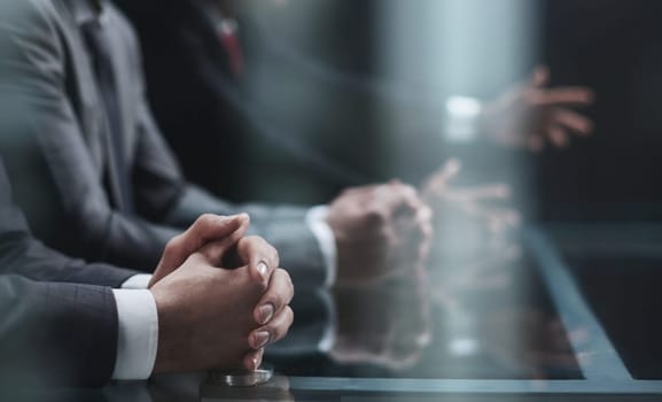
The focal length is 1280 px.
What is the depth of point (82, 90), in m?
1.299
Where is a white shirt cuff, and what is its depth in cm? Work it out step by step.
Position in the image: (135, 334)
Opposite edges: (134, 379), (137, 290)
Apparent size = √((137 - 134)² + (379 - 290)²) = 89 px
Actual size ≈ 7.3 cm
Depth = focal length × actual size / apparent size = 1280 × 7.3 / 89 = 105.0 cm
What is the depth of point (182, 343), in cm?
105.1
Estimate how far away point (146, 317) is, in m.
1.039
